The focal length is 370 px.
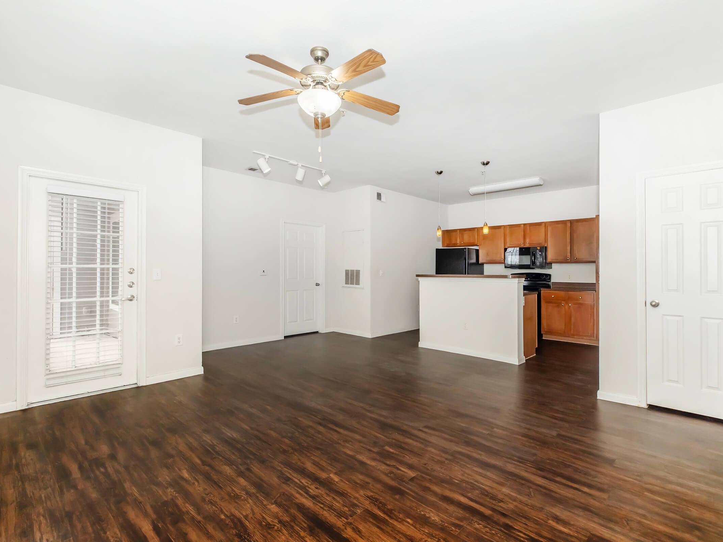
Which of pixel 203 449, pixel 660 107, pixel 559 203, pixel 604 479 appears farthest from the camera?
pixel 559 203

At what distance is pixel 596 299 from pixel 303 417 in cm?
517

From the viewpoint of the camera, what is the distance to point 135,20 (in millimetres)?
2330

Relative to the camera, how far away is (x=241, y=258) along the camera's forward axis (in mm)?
5929

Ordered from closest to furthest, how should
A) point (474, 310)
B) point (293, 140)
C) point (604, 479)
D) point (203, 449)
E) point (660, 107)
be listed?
1. point (604, 479)
2. point (203, 449)
3. point (660, 107)
4. point (293, 140)
5. point (474, 310)

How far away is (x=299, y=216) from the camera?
6688mm

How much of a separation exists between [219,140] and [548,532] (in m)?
4.63

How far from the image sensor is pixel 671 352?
10.2 feet

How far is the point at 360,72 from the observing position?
7.44 ft

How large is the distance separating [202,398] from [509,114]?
404cm

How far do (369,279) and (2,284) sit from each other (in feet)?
15.0

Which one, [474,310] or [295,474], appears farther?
[474,310]

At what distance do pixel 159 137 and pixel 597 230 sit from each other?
6.60 m

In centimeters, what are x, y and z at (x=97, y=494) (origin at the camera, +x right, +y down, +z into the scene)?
(-144, 123, 205)

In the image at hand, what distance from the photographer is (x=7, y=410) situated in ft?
10.5

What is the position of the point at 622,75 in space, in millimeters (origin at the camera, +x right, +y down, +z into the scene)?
(2062, -1540, 2812)

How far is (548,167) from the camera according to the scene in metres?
5.28

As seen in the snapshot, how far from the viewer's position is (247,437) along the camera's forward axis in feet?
8.91

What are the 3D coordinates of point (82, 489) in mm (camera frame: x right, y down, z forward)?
(-1559, 1226, 2096)

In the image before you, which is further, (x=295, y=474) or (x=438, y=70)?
(x=438, y=70)

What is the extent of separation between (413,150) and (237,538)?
4.23 meters

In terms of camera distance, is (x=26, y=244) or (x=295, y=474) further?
(x=26, y=244)

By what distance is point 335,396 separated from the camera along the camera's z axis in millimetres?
3555
